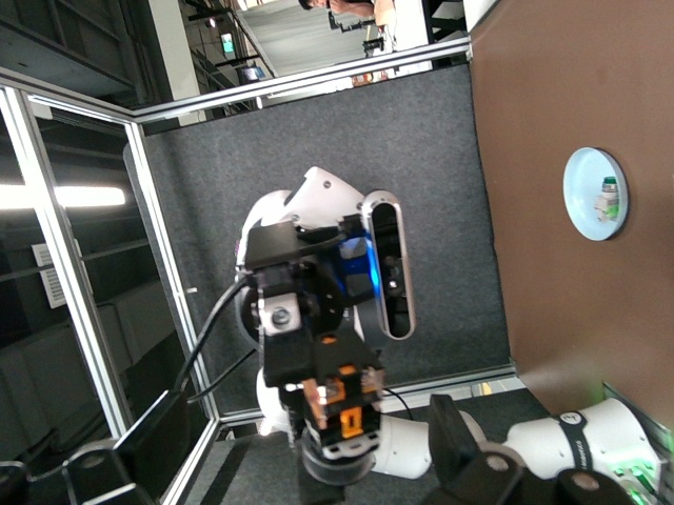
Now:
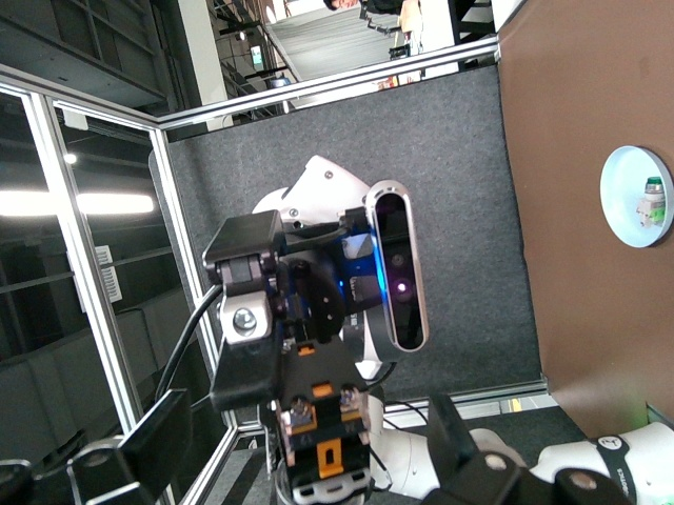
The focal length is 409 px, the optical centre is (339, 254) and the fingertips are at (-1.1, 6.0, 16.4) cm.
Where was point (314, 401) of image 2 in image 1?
[341, 378]
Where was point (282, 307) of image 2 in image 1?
[307, 305]
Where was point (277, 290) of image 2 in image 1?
[302, 291]
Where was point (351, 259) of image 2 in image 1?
[346, 259]
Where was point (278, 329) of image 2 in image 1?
[306, 323]
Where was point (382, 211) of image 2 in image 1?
[377, 218]
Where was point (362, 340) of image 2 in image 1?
[354, 330]
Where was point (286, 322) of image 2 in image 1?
[309, 316]
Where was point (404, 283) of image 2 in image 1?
[395, 280]
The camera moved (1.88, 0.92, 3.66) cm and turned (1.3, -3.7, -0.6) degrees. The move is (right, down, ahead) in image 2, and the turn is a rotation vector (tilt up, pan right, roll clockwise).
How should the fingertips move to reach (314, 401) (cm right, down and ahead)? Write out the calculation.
Match in image 1: (341, 378)
Lens distortion: small
With the camera's turn undone = (341, 378) rotated by (-1.3, 3.7, 0.6) degrees = (366, 389)
Parallax in x = 366 - 314 = 52 px
Pixels from centre = 366 - 339 = 27 px
Depth = (focal length * move right - pixels from centre * move ahead) / parallax = (409 * 1.88 - 27 * 3.66) / 52 = (768.92 - 98.82) / 52 = 670.1 / 52 = 12.9 cm
Right of the camera = (x - centre x) * depth / focal length = (314 - 339) * 12.9 / 409 = -0.8 cm
Down from the camera = (y - centre y) * depth / focal length = (401 - 254) * 12.9 / 409 = 4.6 cm
From the fingertips = (right, down, depth) - fingertips = (-0.8, 4.6, 12.9) - (-1.1, 6.0, 16.4) = (0.3, -1.4, -3.5) cm
Would the fingertips close on that exact spot? maybe
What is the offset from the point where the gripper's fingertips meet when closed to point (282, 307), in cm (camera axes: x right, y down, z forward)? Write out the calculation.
Match in image 1: (307, 305)
Lens distortion: small
With the camera's turn undone = (307, 305) rotated by (-1.3, 3.7, 0.6) degrees = (333, 314)
Parallax in x = 333 - 282 = 51 px
Pixels from centre = 333 - 339 = -6 px
Depth = (focal length * move right - pixels from centre * move ahead) / parallax = (409 * 1.88 - (-6) * 3.66) / 51 = (768.92 - (-21.96)) / 51 = 790.88 / 51 = 15.5 cm
Right of the camera = (x - centre x) * depth / focal length = (282 - 339) * 15.5 / 409 = -2.2 cm
Down from the camera = (y - centre y) * depth / focal length = (307 - 254) * 15.5 / 409 = 2.0 cm
From the fingertips = (right, down, depth) - fingertips = (-2.2, 2.0, 15.5) - (-1.1, 6.0, 16.4) = (-1.1, -4.0, -0.9) cm
Would the fingertips close on that exact spot? no
